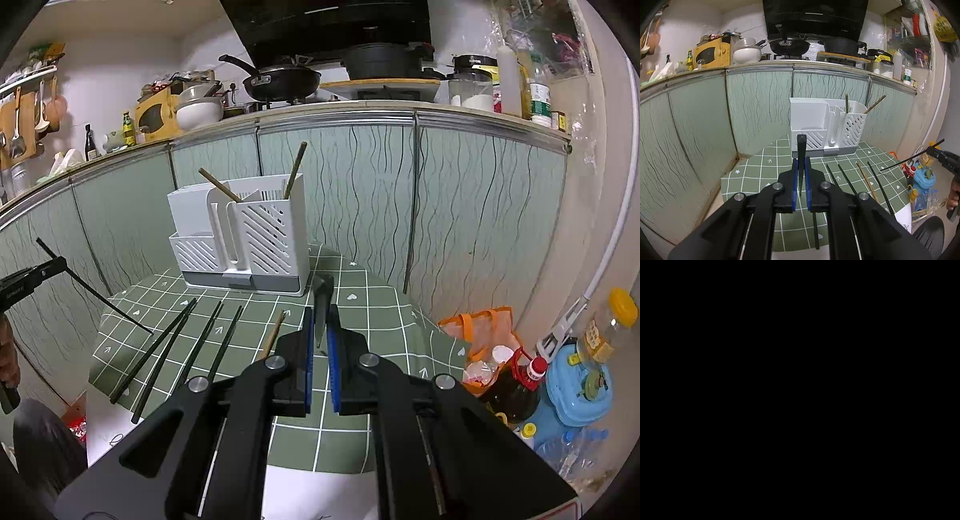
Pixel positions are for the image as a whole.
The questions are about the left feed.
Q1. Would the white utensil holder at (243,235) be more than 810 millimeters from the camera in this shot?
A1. No.

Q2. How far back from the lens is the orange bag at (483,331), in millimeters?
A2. Roughly 520 millimeters from the viewpoint.

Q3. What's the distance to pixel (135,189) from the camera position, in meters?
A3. It's 0.703 meters away.

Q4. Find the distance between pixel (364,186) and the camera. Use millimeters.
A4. Close to 618 millimeters.

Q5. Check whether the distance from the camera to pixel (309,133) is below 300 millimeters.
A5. No.

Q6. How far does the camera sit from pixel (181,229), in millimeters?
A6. Depth: 397 millimeters.

